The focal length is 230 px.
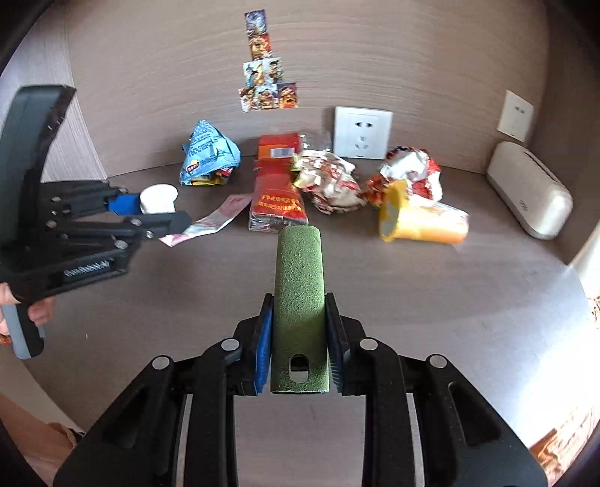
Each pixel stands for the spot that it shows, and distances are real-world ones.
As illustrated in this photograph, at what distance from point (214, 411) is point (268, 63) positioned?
0.352 meters

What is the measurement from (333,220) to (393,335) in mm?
135

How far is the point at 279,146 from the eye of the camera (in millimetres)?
291

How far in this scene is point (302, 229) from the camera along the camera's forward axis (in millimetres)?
131

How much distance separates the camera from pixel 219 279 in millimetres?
201

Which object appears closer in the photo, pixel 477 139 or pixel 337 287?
pixel 337 287

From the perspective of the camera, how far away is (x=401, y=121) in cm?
29.0

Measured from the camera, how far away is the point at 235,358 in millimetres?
73

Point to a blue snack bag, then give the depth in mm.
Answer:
(208, 154), 269 mm

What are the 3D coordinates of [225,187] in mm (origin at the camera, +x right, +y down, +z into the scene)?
(-102, -81, 298)

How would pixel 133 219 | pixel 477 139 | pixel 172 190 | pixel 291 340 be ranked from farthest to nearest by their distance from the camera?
pixel 477 139 → pixel 172 190 → pixel 133 219 → pixel 291 340

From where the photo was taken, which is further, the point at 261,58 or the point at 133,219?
the point at 261,58

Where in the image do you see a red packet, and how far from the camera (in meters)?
(278,191), 0.229 meters

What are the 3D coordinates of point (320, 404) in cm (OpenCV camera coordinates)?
(1.5, 10.9, 13.1)

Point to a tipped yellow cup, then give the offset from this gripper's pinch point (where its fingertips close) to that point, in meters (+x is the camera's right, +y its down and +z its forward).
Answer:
(420, 217), offset (0.112, -0.063, 0.065)

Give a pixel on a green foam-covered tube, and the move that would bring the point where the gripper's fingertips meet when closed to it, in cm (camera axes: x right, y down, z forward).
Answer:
[299, 285], offset (-0.1, -1.8, -1.9)

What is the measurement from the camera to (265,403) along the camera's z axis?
13.2cm

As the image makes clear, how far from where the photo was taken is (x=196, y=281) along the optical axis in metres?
0.201

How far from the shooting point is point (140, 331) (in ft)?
0.537

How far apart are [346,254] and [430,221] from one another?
90 millimetres

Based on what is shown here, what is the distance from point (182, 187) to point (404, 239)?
311mm
